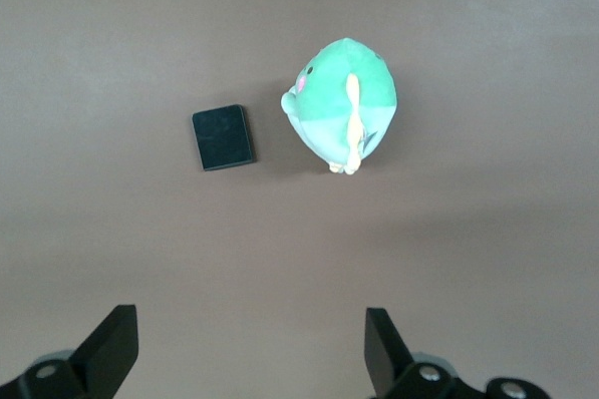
<question>Please say if the phone is on the left or right of the tool.</question>
<answer>Left.</answer>
<question>how far ahead along the gripper direction is the phone</question>
<answer>0.394 m.</answer>
